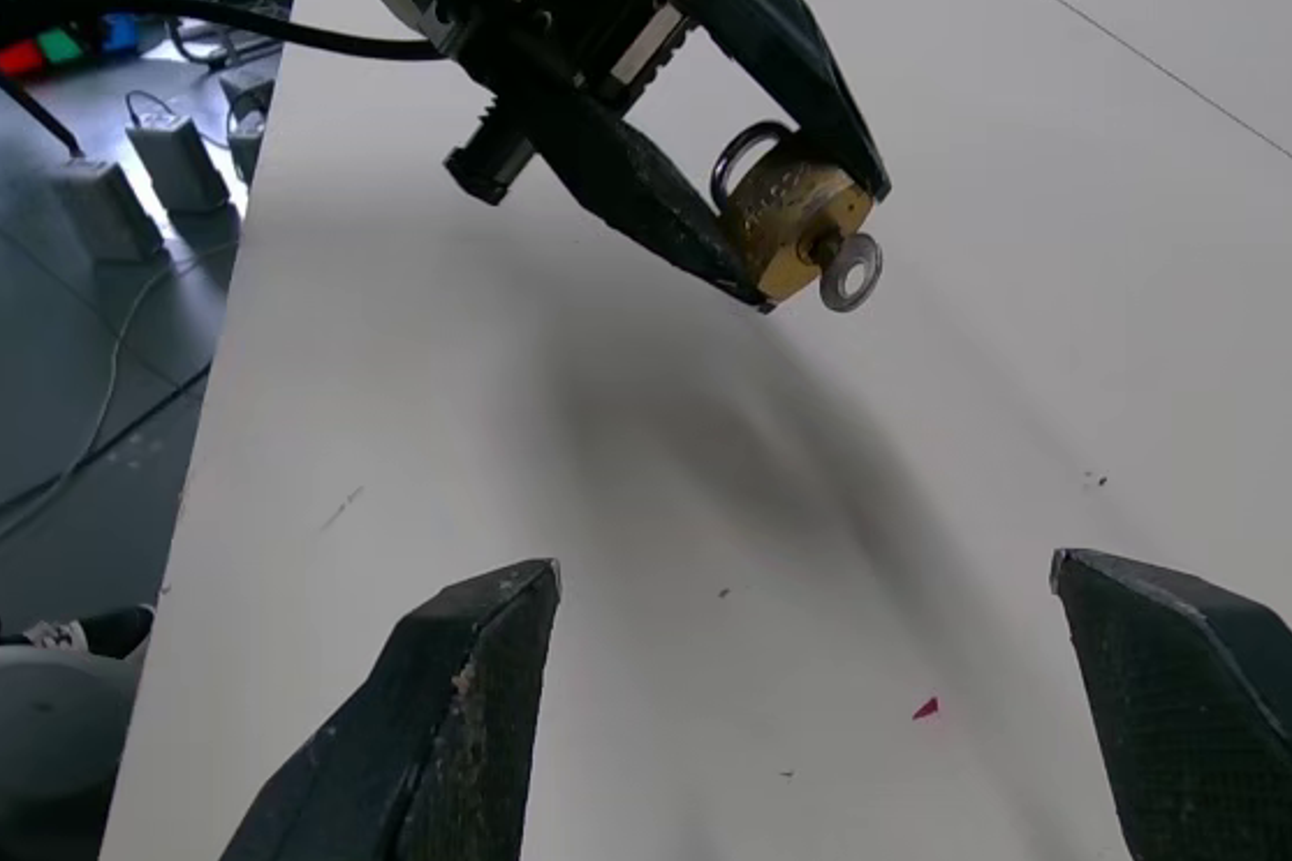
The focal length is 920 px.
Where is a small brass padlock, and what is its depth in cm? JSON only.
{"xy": [797, 211], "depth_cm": 17.5}
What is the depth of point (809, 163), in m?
0.18
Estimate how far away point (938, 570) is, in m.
0.20
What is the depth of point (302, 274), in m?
0.29
